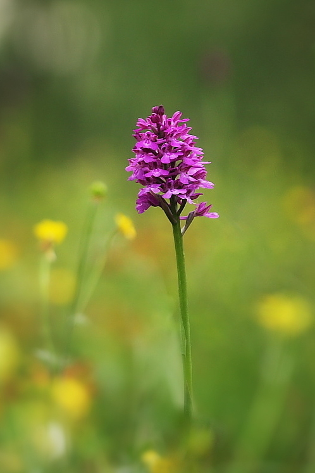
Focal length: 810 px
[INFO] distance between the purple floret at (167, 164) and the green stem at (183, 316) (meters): 0.08
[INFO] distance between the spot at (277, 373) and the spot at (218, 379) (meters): 0.05
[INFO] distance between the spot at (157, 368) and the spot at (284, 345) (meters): 0.10
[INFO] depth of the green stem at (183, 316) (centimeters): 40
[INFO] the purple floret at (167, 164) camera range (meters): 0.41
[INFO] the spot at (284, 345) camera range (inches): 24
